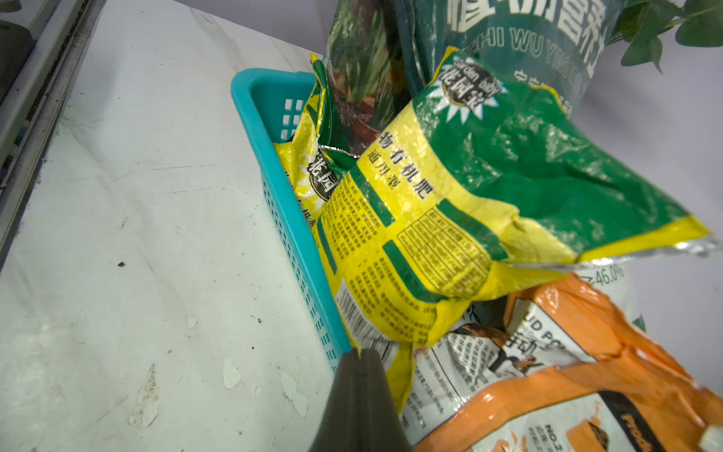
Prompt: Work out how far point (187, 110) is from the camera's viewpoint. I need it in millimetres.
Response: 279 mm

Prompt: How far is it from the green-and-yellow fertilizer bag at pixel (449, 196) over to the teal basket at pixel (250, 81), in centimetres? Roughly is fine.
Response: 17 cm

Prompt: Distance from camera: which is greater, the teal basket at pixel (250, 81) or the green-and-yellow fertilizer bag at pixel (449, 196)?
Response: the teal basket

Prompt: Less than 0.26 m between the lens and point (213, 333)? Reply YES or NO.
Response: YES

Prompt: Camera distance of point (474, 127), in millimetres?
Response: 101 mm

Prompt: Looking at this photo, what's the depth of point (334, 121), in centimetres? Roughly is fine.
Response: 16 cm

